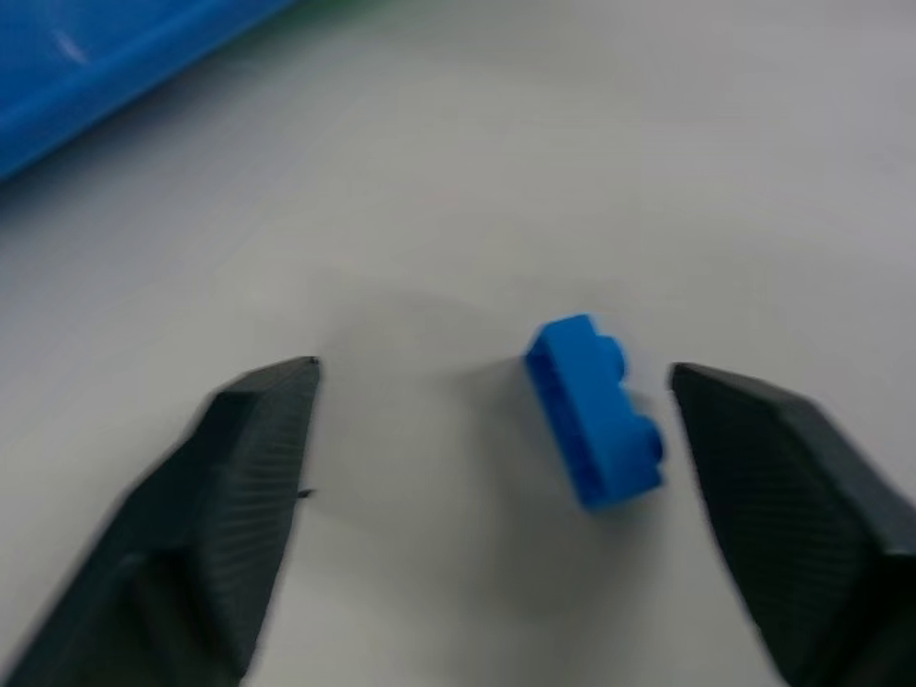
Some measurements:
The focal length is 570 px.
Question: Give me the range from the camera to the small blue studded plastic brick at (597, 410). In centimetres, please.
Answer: 9.4

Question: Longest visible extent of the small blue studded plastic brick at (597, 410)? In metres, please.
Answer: 0.032

